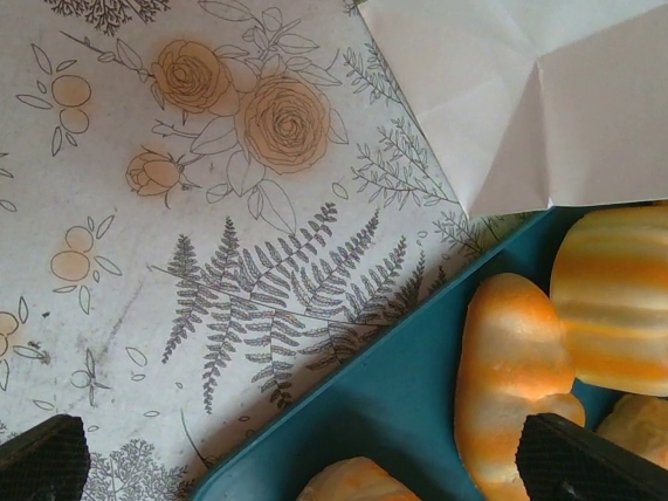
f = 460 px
Along the direction of approach, how far does the paper bag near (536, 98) lie ahead of the tips? Answer in metres. 0.108 m
Where does the paper bag sit laterally compared with the fingertips? Answer in metres. 0.086 m to the right
For the paper bag, give the up-or-down offset from the gripper's boresight in the wrist image. Answer in metres. 0.058 m up
